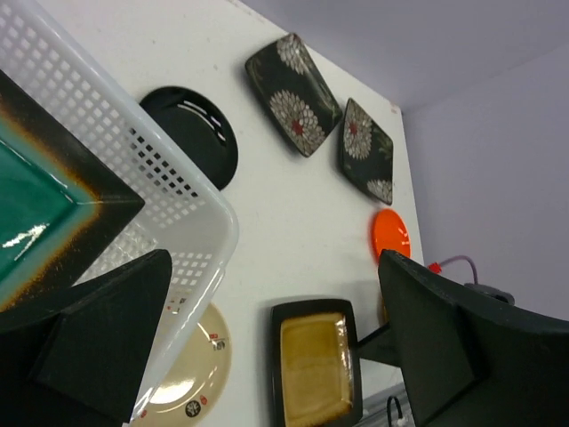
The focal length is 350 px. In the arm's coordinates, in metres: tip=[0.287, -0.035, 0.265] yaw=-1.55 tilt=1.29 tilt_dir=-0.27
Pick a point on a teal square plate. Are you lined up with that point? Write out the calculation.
Teal square plate: pixel (36, 196)
Going straight down, the gripper lands at: (83, 291)
Error right in the image ≈ -0.058 m
Error up in the image ≈ 0.076 m
Image right, in the arm's axes = (cos(yaw), sin(yaw)) = (cos(-1.55), sin(-1.55)) = (0.021, -1.000)
Image up, in the arm's axes = (-sin(yaw), cos(yaw)) = (1.000, 0.021)
Move = error right · image right + error up · image up = -0.058 · (0.021, -1.000) + 0.076 · (1.000, 0.021) = (0.075, 0.060) m
New position = tip + move = (0.287, -0.035) + (0.075, 0.060) = (0.362, 0.025) m
Distance to move = √(0.075² + 0.060²) = 0.096 m
Lined up (within 0.02 m)? 0.096 ≥ 0.02, so no
